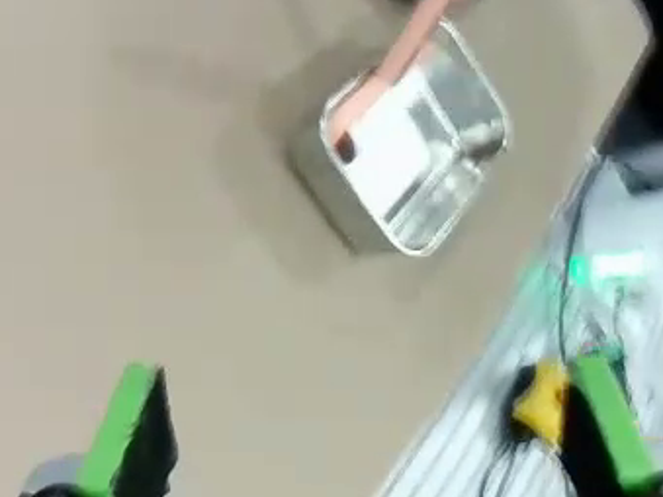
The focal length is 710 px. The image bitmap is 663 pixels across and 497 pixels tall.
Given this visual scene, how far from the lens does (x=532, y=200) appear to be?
678 mm

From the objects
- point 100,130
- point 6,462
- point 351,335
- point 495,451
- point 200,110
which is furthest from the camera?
point 495,451

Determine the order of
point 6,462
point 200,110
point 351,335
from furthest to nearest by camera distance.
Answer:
point 351,335 → point 200,110 → point 6,462

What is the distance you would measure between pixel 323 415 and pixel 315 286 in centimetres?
9.2

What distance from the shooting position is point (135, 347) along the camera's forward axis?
1.365 feet

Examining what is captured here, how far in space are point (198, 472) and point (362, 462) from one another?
132 mm

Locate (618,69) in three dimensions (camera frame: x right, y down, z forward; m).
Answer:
(0.371, -0.226, 0.844)

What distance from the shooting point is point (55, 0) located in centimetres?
40.9

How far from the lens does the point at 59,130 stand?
15.89 inches

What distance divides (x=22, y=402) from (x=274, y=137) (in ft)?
0.822

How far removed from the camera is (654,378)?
1.069 metres

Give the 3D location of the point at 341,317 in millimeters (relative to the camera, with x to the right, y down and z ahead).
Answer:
(7, 50, 513)

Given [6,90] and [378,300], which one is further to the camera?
[378,300]

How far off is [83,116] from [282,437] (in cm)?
24.5

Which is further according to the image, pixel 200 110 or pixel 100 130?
pixel 200 110

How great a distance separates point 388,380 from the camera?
53.1cm

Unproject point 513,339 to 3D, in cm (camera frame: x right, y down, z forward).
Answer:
(22.4, 11.5, 85.8)

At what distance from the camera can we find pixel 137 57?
0.442 m

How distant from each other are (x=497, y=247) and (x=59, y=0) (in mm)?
423

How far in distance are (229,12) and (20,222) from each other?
0.217m

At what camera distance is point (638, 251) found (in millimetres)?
915

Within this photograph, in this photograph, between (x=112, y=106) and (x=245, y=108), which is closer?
(x=112, y=106)

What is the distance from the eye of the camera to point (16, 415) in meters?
0.364
